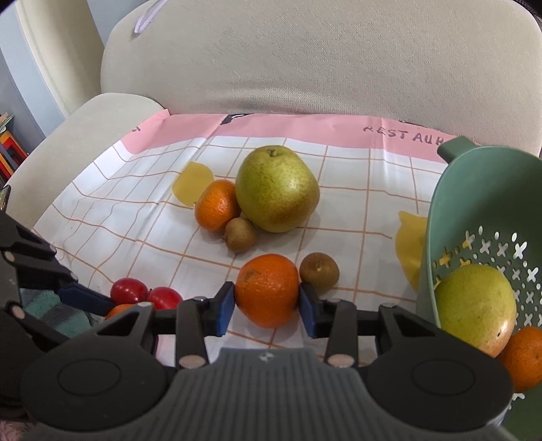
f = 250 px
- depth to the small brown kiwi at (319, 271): 15.9 centimeters
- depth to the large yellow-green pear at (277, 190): 16.7 centimeters
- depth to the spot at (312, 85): 33.4 centimeters
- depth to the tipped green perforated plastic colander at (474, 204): 14.5 centimeters
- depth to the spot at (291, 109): 36.6 centimeters
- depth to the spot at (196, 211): 21.2 centimeters
